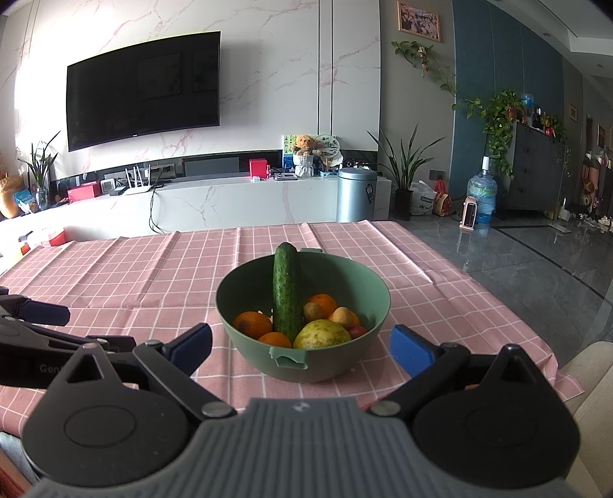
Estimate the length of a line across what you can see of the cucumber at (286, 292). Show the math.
Real span ≈ 3.6 cm
Edges: (272, 292), (302, 292)
Apparent span = 302 - 272 = 30 px
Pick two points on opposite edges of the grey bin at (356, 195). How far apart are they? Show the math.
Real span ≈ 24.0 cm
Edges: (337, 194), (375, 195)
Apparent span = √((375 - 337)² + (195 - 194)²) = 38 px
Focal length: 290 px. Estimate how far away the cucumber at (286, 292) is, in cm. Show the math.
Distance = focal length × real span / apparent span = 290 × 3.6 / 30 = 34.8 cm
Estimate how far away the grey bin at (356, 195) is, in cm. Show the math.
Distance = focal length × real span / apparent span = 290 × 24.0 / 38 = 183.2 cm
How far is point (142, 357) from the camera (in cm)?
7.4
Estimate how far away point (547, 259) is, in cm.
151.7
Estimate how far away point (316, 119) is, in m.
1.910
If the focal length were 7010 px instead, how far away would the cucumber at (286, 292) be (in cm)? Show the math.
Distance = focal length × real span / apparent span = 7010 × 3.6 / 30 = 841.2 cm
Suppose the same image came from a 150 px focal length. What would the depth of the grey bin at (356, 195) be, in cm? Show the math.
Distance = focal length × real span / apparent span = 150 × 24.0 / 38 = 94.7 cm
